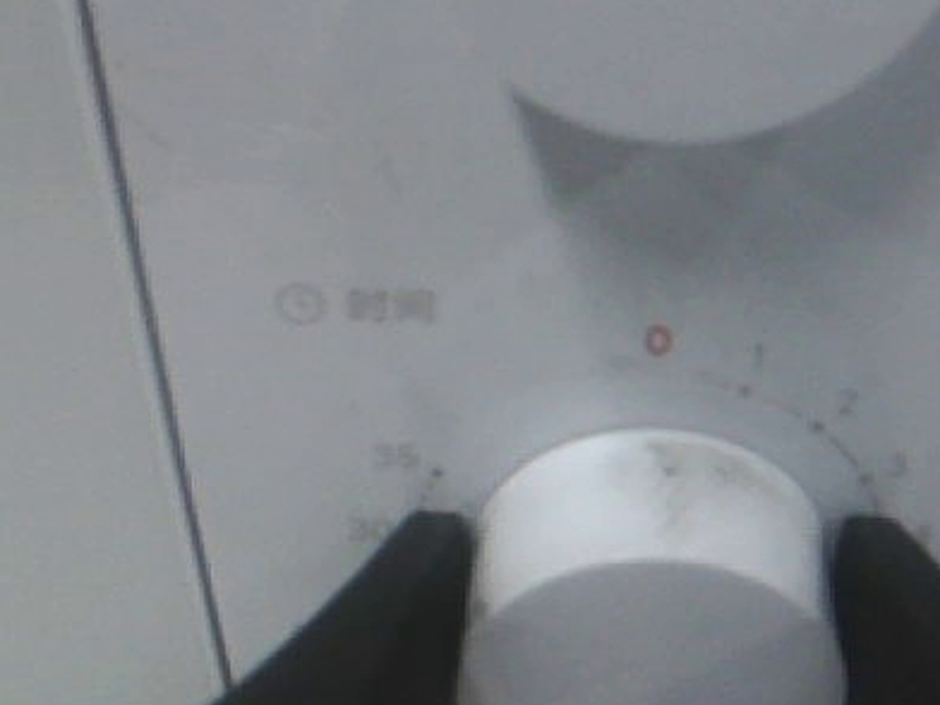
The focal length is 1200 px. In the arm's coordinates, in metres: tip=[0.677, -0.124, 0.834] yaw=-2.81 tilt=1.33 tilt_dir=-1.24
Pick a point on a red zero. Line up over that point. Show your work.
Red zero: pixel (655, 344)
Where the gripper would land: (650, 601)
Error right in the image ≈ 0.000 m
Error up in the image ≈ 0.006 m
Image right, in the arm's axes = (cos(yaw), sin(yaw)) = (cos(-2.81), sin(-2.81)) = (-0.946, -0.326)
Image up, in the arm's axes = (-sin(yaw), cos(yaw)) = (0.326, -0.946)
Move = error right × image right + error up × image up = 0.000 × (-0.946, -0.326) + 0.006 × (0.326, -0.946) = (0.002, -0.006) m
Goal = tip + move = (0.677, -0.124) + (0.002, -0.006) = (0.679, -0.130) m
Distance to move = √(0.002² + (-0.006)²) = 0.006 m
Lined up before moving (within 0.02 m)? 0.006 < 0.02, so yes
